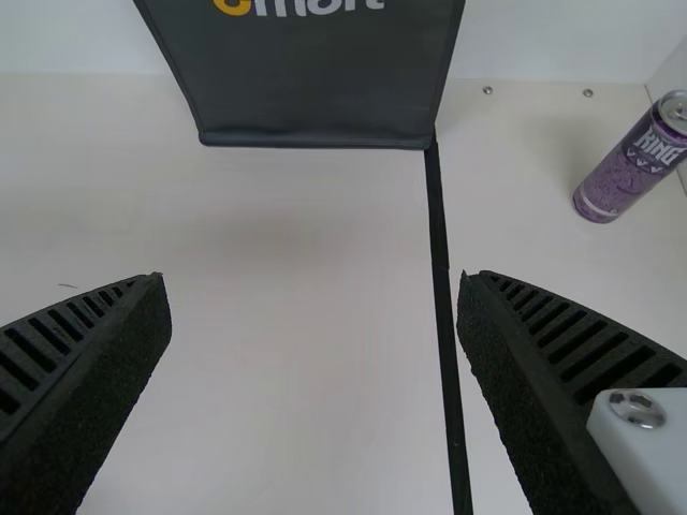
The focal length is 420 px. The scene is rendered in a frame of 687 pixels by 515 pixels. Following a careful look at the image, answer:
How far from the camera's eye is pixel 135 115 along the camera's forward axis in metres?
0.562

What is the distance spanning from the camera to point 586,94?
1.907 ft

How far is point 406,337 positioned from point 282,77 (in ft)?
0.996

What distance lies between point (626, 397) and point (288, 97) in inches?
18.42

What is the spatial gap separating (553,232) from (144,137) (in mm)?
523

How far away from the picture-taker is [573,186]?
1.701 feet

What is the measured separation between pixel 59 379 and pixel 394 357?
1.244 feet

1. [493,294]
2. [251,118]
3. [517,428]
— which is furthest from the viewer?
[251,118]

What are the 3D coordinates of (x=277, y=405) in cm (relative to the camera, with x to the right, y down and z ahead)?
(-6.5, 14.4, 41.0)

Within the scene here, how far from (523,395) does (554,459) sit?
13 millimetres

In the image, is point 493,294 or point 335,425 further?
point 335,425

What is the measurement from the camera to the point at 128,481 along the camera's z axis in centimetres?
38.1

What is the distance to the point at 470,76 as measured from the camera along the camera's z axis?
0.589 meters

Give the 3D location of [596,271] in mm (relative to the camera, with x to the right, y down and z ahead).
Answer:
(284, 17, 471)

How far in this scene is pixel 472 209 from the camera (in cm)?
50.4

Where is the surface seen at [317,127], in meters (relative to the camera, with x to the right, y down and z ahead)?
(-0.033, -0.160, 0.520)

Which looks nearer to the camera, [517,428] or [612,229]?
[517,428]

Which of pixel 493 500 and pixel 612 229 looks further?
pixel 612 229

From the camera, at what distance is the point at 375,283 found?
0.463 metres

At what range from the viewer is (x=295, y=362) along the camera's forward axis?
0.427 meters

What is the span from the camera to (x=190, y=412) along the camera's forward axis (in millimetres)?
406

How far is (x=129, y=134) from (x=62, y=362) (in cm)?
55.4

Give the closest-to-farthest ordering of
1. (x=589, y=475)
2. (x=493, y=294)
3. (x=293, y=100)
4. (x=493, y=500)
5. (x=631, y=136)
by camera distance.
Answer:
(x=589, y=475) → (x=493, y=294) → (x=493, y=500) → (x=631, y=136) → (x=293, y=100)
